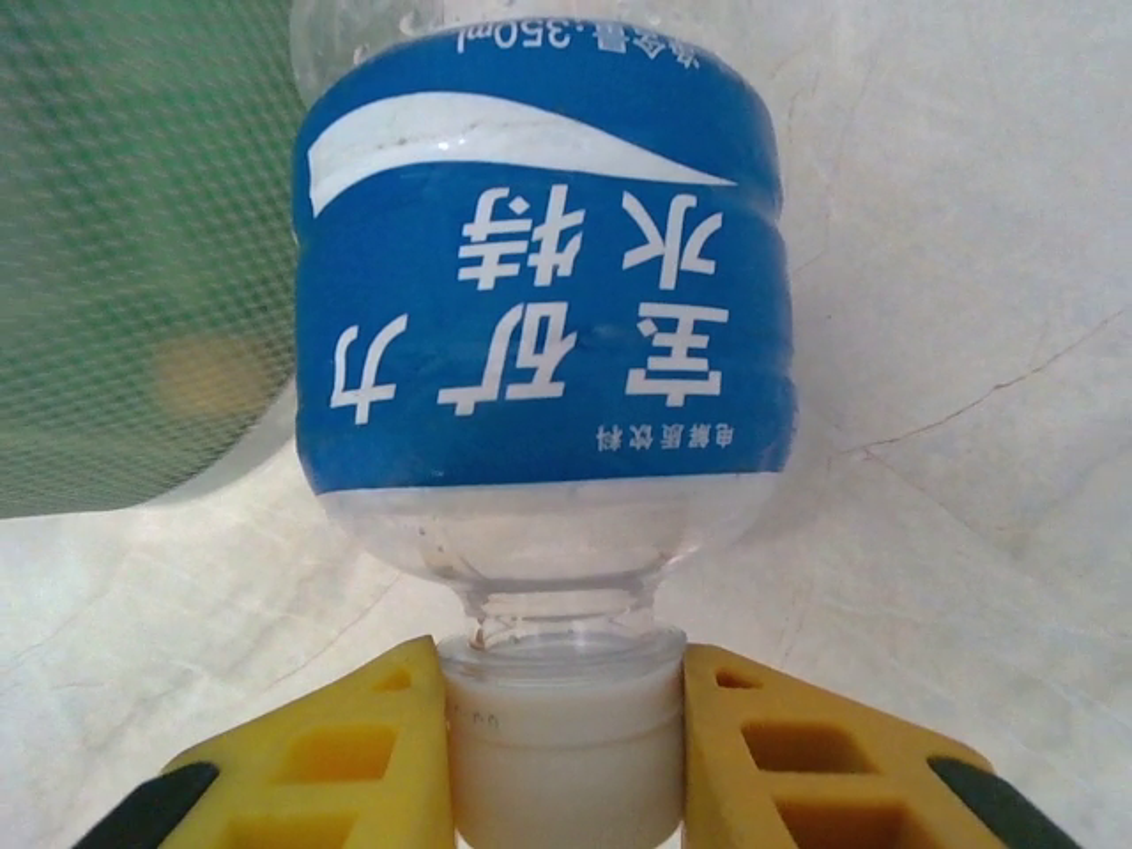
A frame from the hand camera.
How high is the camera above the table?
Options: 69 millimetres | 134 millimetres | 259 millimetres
134 millimetres

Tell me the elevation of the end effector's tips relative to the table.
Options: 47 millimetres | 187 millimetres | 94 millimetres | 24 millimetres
47 millimetres

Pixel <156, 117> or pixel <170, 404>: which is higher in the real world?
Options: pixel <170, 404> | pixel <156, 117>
pixel <156, 117>

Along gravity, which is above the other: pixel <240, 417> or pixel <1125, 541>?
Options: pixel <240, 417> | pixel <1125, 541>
pixel <240, 417>

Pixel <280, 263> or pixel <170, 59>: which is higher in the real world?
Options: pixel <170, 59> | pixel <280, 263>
pixel <170, 59>

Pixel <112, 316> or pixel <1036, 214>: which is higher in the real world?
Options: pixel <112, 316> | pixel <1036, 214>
pixel <112, 316>

